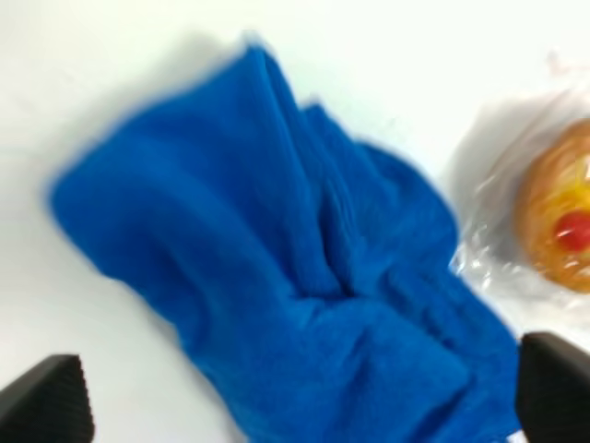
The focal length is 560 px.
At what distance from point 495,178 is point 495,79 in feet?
0.132

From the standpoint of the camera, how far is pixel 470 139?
0.760ft

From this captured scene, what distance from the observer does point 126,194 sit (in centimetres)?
20.3

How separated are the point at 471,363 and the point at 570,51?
134 mm

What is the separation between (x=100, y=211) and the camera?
0.206 m

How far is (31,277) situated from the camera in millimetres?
219

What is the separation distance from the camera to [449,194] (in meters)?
0.235

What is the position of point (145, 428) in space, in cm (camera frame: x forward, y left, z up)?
(23.4, 6.1, -8.7)

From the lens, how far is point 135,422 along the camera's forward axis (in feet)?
0.766

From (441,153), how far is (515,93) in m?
0.038

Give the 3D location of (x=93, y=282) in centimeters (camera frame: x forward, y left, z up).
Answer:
(22.2, 7.9, -2.5)

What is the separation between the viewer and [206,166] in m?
0.208

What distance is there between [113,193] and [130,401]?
88mm

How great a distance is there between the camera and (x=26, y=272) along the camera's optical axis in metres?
0.219
